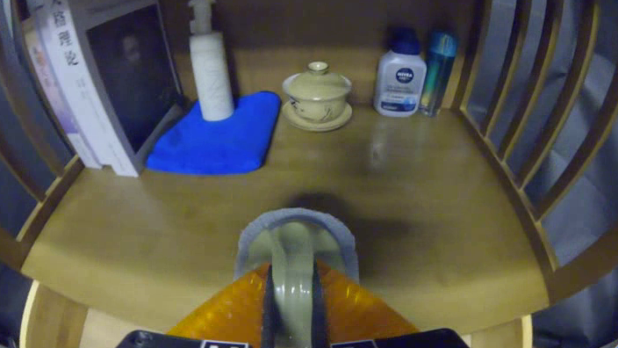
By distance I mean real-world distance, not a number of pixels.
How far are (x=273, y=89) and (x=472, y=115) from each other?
0.952 ft

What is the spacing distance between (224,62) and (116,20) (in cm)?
15.2

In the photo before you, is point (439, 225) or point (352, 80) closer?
point (439, 225)

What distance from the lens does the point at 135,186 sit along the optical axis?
274 mm

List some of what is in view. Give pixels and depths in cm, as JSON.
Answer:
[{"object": "saucer", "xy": [324, 126], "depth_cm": 33.5}, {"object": "folded blue cloth", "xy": [219, 137], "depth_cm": 30.6}, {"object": "pump bottle", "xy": [211, 62], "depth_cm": 30.0}]

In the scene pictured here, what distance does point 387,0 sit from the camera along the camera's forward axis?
27.1 cm

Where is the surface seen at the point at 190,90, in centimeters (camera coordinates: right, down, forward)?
(-17.5, -13.9, 37.6)

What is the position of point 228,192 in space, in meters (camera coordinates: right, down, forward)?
(-0.080, 0.022, 0.274)

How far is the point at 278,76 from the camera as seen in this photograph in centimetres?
36.2

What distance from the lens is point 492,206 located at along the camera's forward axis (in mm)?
254

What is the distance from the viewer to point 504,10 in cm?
20.8

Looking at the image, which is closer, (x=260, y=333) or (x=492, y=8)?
(x=260, y=333)

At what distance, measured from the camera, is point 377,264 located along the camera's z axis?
21.6 cm

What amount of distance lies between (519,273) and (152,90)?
467 mm

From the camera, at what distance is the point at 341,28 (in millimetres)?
306

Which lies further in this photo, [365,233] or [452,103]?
[452,103]

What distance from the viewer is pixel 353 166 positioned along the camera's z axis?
0.305 meters

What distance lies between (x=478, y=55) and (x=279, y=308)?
38.6cm
